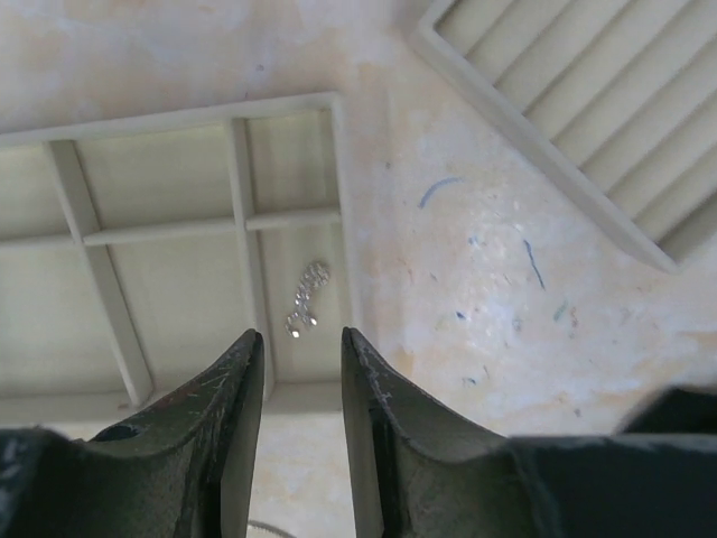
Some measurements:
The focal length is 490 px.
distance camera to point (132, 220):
21.3 centimeters
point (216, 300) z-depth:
22.4 centimeters
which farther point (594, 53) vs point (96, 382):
point (96, 382)
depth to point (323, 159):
20.5 centimeters
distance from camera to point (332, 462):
25.1 centimeters
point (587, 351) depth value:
23.2 centimeters
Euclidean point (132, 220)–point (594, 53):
19.8 centimeters
